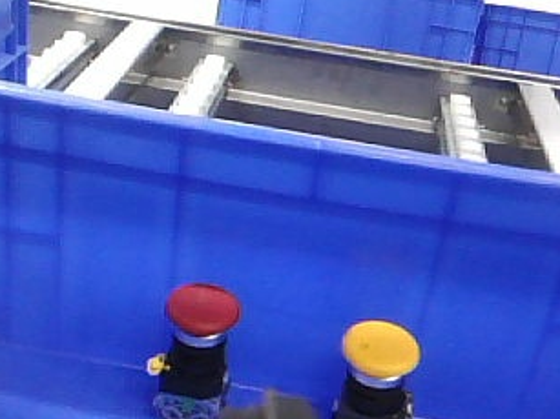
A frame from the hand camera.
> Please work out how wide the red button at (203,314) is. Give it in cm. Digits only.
3.7
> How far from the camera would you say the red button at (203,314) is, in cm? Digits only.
43.3
